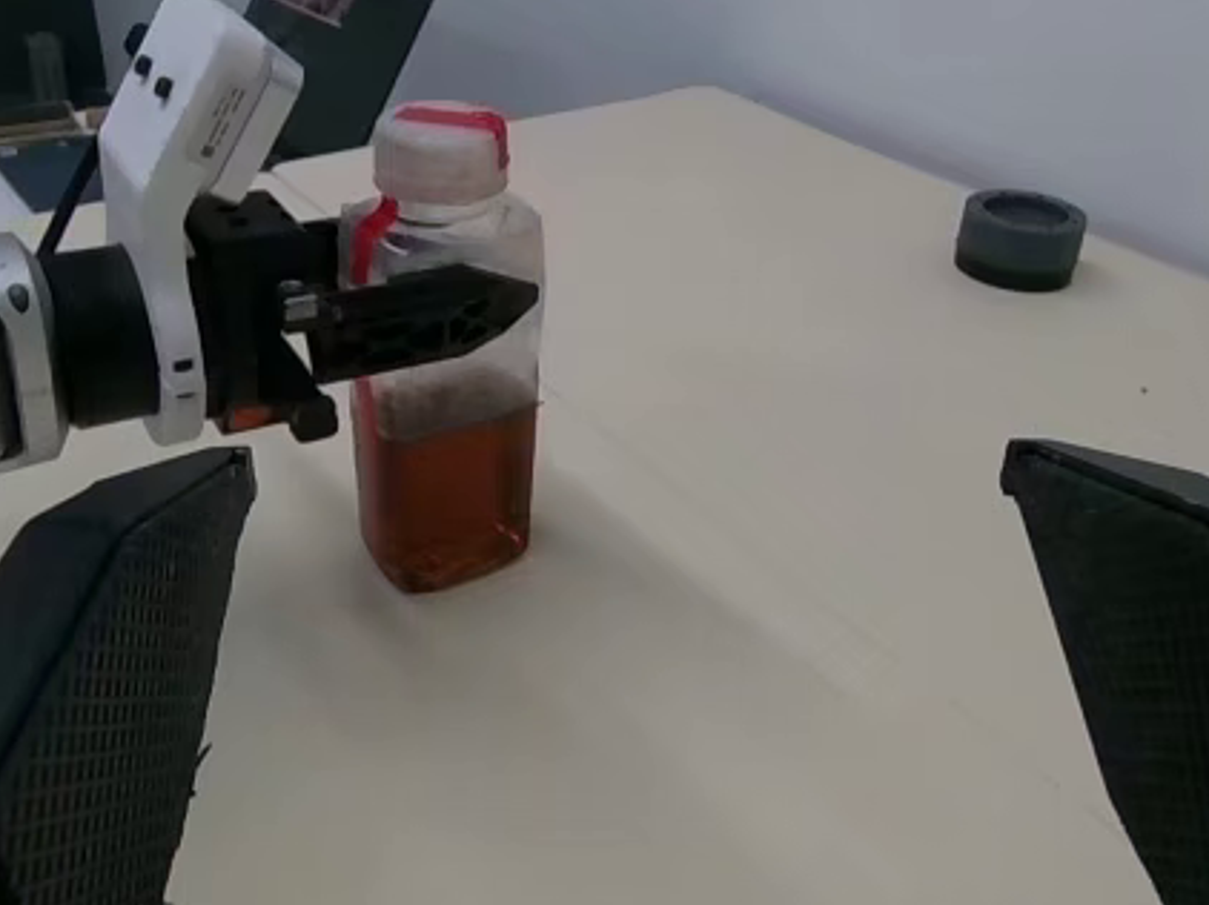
**Question:** open gripper how much for the white cap (centimetres)?
**Answer:** 3.5 centimeters

**Question:** Distance, the white cap at pixel (439,153) to the bottle at pixel (448,431) (centimetres)?
**Answer:** Best guess: 9.2 centimeters.

**Question:** Looking at this photo, what's the depth of the white cap (centimetres)?
**Answer:** The camera is 29.5 centimeters from the white cap.

